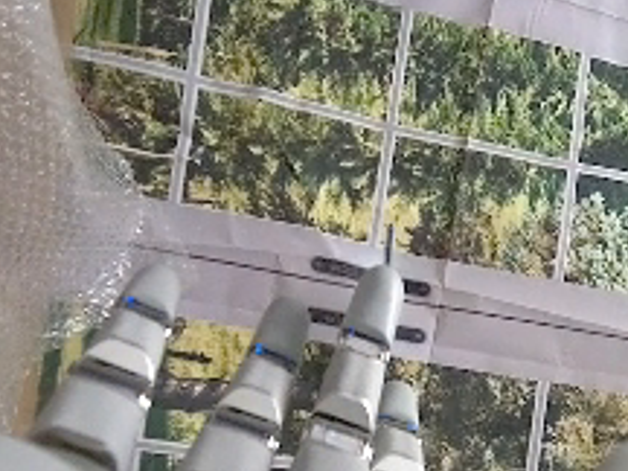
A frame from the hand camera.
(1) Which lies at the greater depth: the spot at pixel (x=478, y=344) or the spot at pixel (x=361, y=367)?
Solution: the spot at pixel (x=478, y=344)
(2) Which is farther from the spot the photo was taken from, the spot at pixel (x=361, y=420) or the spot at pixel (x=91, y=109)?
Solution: the spot at pixel (x=91, y=109)
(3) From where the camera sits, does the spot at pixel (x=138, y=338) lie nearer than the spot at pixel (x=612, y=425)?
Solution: yes
